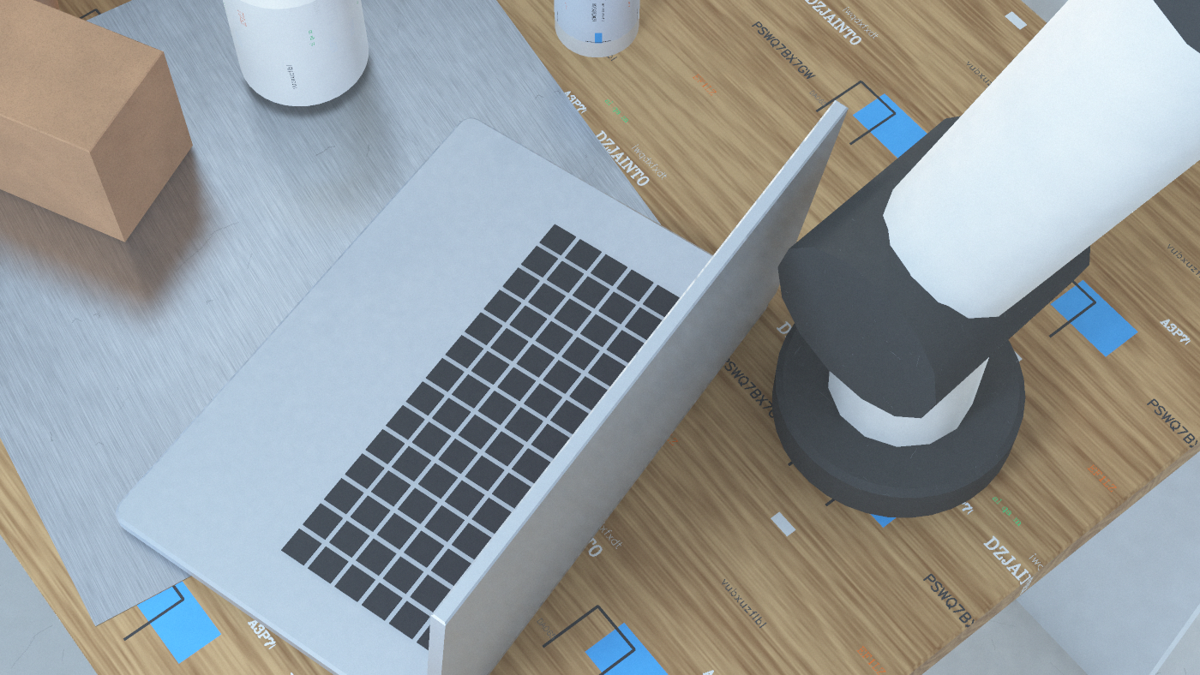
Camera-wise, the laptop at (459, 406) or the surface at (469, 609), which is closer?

The surface at (469, 609), I think.

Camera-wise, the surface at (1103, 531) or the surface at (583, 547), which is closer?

The surface at (583, 547), I think.

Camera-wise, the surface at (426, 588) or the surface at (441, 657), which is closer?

The surface at (441, 657), I think.

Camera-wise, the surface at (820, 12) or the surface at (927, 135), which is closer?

The surface at (927, 135), I think.

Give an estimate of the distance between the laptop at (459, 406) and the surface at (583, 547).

112 millimeters

